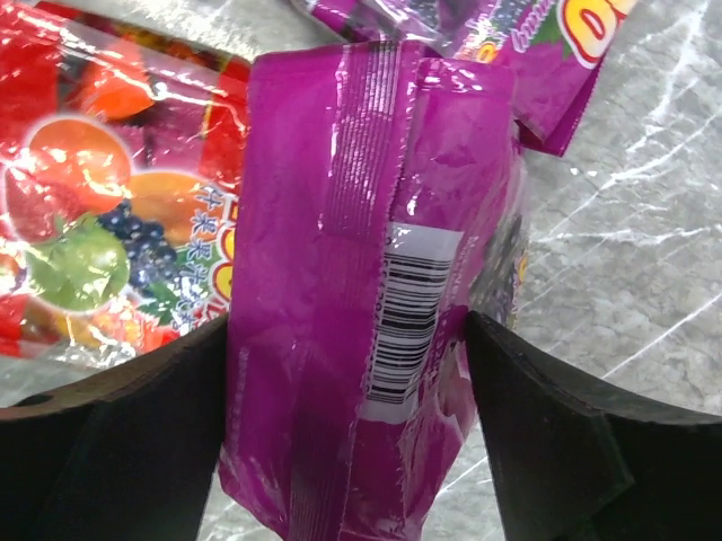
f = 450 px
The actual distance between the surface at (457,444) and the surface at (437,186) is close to 8 cm.
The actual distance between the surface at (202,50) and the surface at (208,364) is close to 13 cm.
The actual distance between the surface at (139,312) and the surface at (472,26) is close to 17 cm.
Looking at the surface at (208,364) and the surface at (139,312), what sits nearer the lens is the surface at (208,364).
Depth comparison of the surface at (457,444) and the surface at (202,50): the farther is the surface at (202,50).
